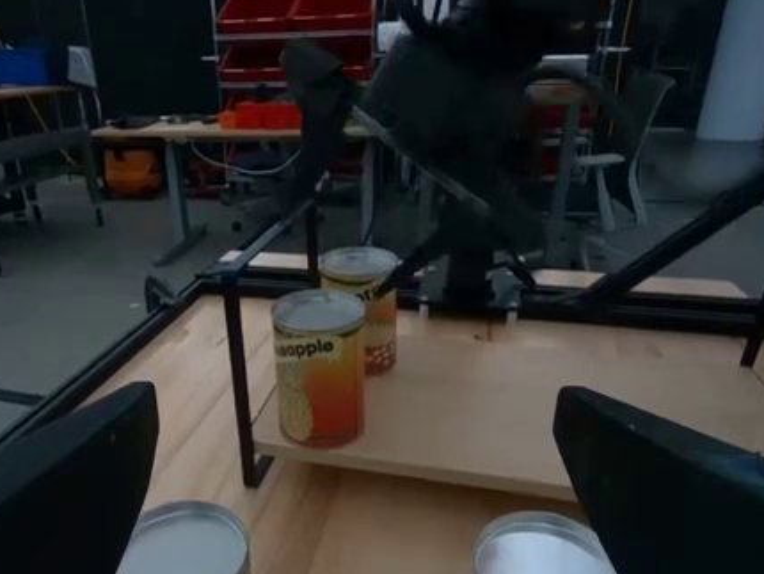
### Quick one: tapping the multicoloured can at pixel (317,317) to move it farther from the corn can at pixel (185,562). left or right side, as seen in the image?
left

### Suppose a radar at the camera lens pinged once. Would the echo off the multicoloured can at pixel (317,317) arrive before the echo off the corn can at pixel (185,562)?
no

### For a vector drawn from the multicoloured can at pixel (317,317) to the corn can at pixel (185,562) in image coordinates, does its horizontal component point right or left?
left

